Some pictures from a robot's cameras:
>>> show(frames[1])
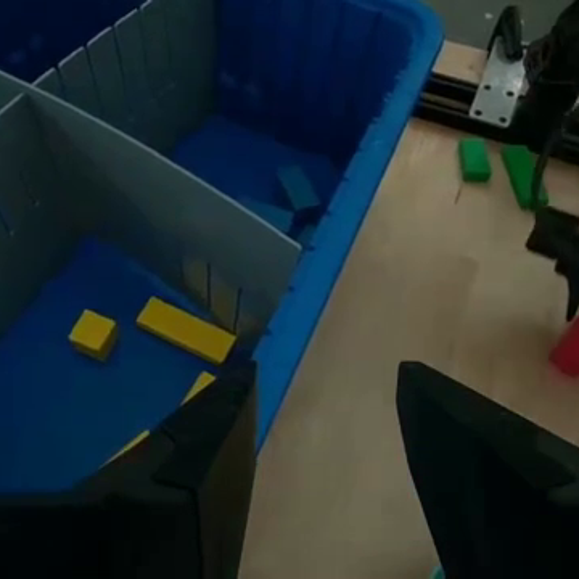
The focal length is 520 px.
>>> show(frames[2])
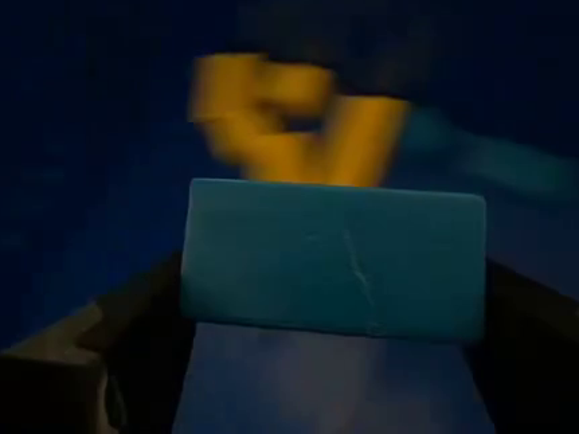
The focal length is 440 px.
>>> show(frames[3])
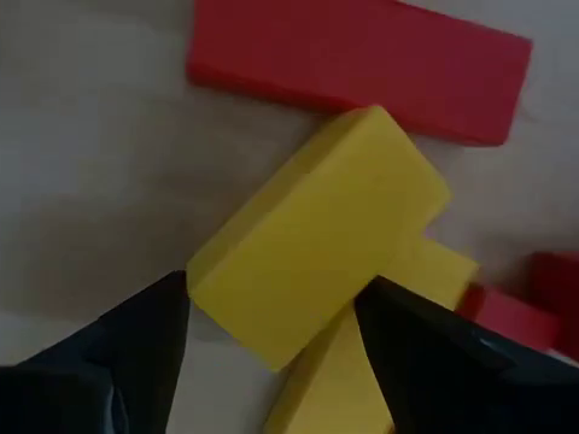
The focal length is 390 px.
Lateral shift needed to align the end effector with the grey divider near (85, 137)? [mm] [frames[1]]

left 154

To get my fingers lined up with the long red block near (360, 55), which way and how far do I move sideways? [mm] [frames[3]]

right 21

